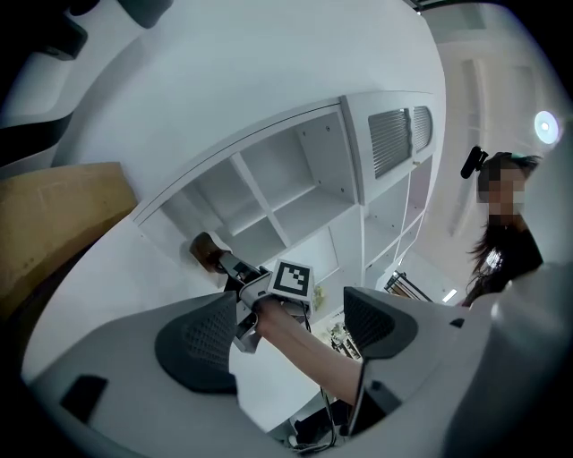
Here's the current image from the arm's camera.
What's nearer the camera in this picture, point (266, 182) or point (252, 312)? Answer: Point (252, 312).
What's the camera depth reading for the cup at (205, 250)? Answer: 11.1 in.
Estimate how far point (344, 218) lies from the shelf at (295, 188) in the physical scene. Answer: 9.6 in.
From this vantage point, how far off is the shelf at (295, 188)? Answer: 21.8 in.
